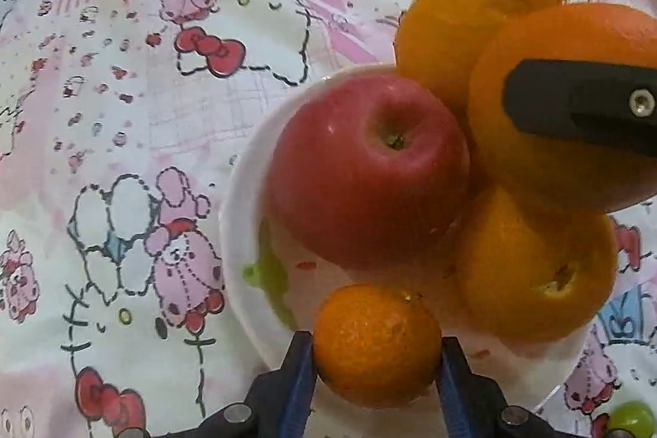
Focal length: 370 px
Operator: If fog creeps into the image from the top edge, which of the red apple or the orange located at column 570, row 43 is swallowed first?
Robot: The orange
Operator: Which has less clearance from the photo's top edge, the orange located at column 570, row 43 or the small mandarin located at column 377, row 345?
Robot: The orange
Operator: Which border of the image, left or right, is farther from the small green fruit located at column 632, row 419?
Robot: Left
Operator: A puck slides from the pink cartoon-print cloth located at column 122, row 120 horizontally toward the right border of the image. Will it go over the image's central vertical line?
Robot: Yes
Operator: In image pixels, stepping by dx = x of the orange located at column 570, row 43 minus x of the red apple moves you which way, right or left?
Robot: Right
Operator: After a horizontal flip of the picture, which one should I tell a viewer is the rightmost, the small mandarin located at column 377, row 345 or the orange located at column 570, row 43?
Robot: The small mandarin
